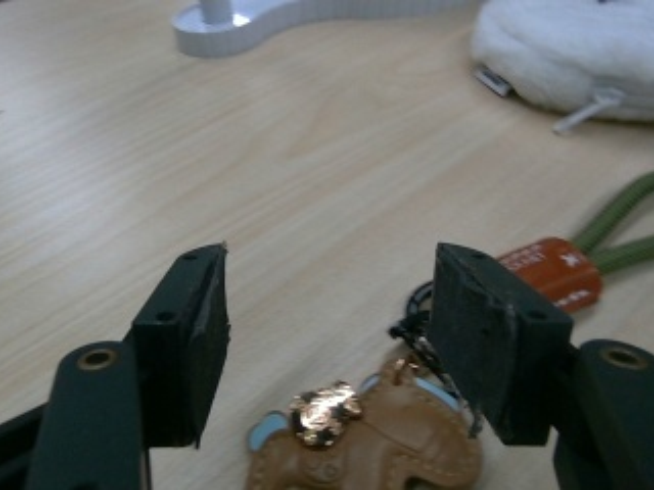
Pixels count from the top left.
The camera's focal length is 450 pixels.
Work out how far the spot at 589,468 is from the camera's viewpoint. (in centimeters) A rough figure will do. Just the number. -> 6
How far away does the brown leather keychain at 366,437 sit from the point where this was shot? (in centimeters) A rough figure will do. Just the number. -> 11
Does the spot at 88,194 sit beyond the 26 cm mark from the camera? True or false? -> false
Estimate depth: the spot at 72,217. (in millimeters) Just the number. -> 174
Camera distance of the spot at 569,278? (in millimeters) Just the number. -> 134
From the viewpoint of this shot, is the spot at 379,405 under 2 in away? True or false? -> false
